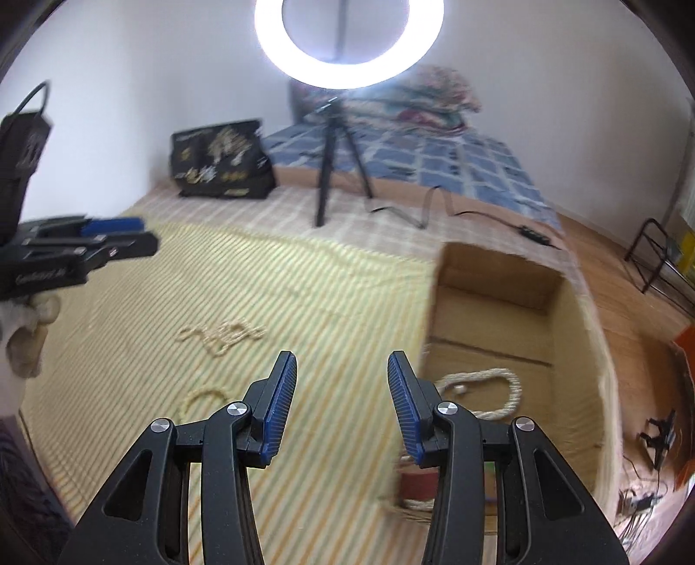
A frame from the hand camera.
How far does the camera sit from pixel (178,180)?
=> Depth: 458 millimetres.
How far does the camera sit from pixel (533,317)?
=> Depth: 260 millimetres.
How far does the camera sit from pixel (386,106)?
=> Depth: 883 millimetres.
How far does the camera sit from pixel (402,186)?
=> Depth: 501 millimetres.
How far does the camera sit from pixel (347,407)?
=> Depth: 209 millimetres.
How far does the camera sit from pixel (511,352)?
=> Depth: 233 millimetres.
